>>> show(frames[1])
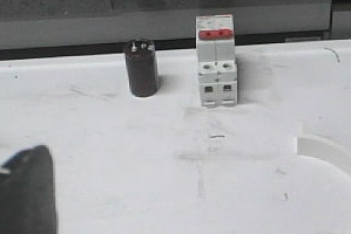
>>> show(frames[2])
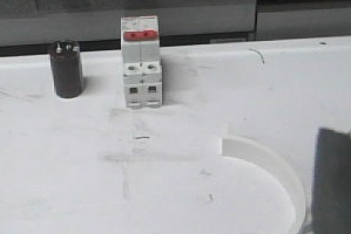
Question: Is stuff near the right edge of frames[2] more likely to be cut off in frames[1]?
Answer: Yes.

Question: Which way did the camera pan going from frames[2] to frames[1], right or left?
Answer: Left.

